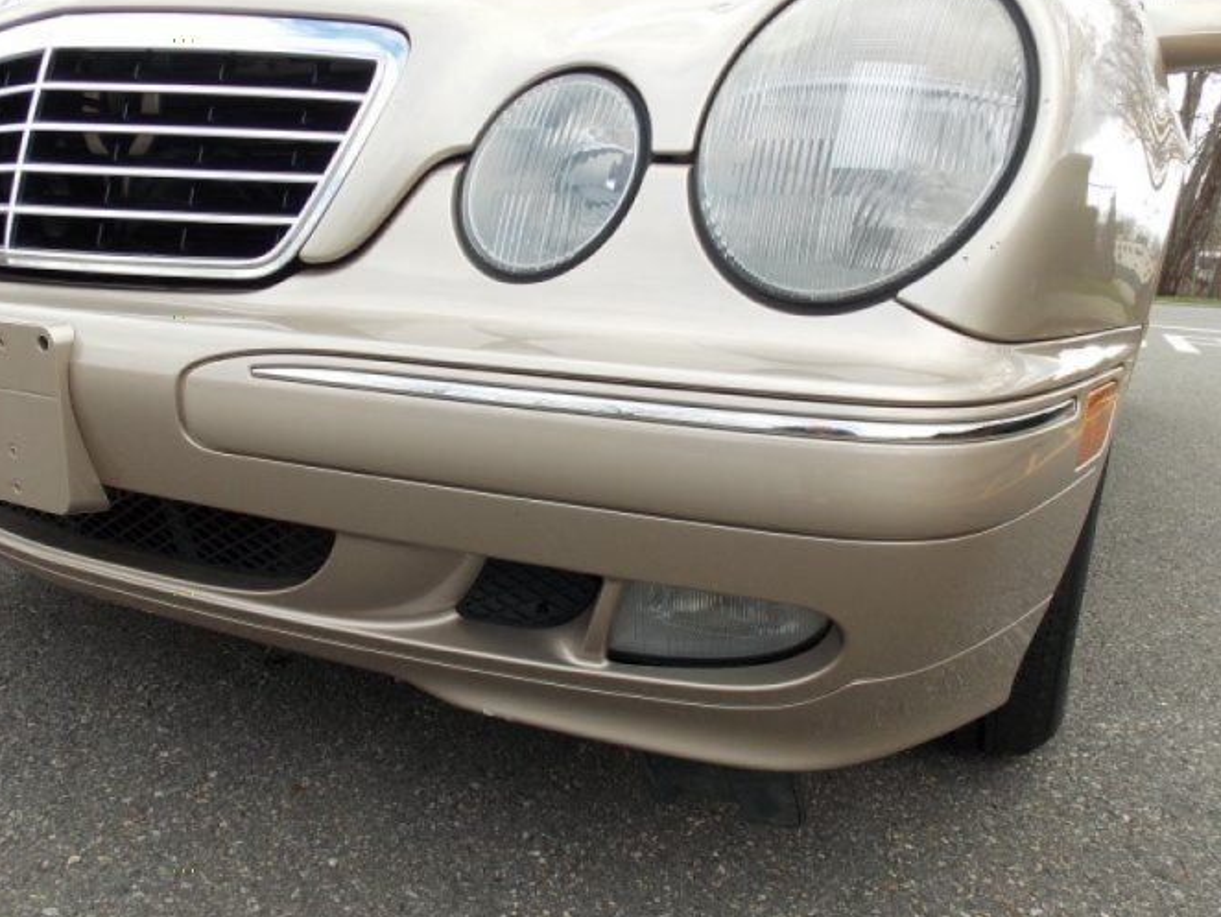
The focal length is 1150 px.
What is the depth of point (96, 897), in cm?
96.8
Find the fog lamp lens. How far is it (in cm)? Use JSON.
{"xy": [709, 628], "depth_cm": 83.9}
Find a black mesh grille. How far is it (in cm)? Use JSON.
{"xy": [165, 537], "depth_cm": 103.1}
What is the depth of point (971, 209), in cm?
75.9
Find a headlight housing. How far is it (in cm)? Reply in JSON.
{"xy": [865, 133], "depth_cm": 78.1}
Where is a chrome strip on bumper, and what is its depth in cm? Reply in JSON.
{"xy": [664, 410], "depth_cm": 74.8}
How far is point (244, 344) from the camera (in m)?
0.851
